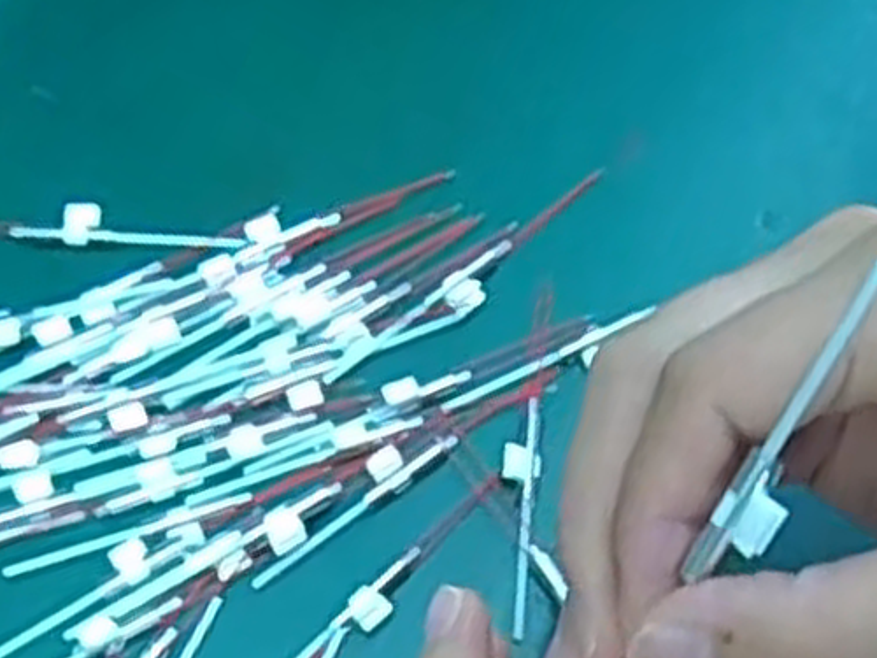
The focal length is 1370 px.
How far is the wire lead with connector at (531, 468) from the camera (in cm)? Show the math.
Edge pixels: (544, 293), (513, 646)
Actual size ≈ 8.6 cm
Size in pixels = sqrt((544 - 513)^2 + (646 - 293)^2) = 354 px
Depth = focal length * actual size / size in pixels = 1370 * 8.6 / 354 = 33.3 cm
